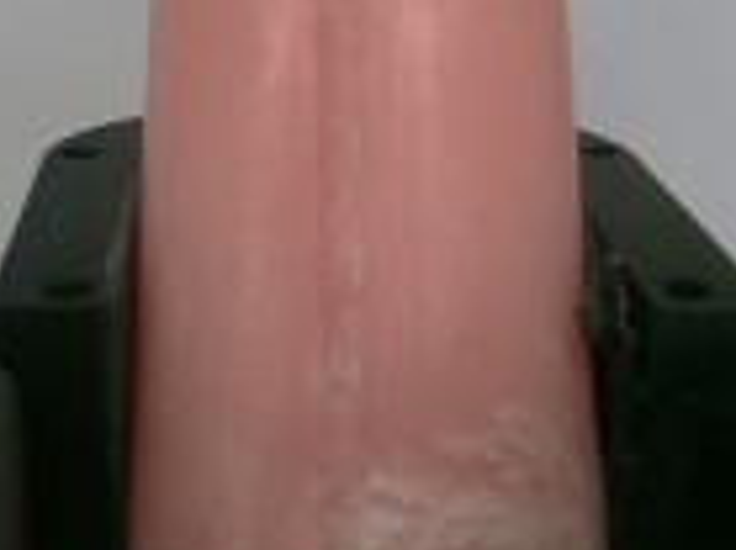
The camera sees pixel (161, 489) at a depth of 3.2 inches.
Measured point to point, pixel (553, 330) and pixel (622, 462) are 0.4 inches apart.
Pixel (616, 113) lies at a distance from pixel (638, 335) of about 4.0 inches.
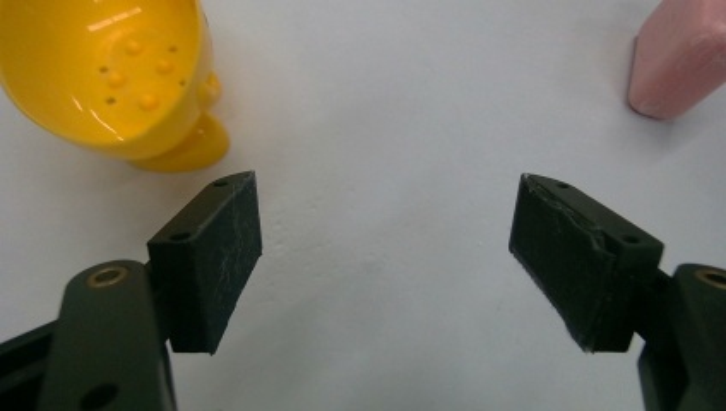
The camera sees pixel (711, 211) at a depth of 7.1 inches.
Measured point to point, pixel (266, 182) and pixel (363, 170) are 1.8 inches apart.
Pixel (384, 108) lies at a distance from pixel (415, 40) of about 2.4 inches.
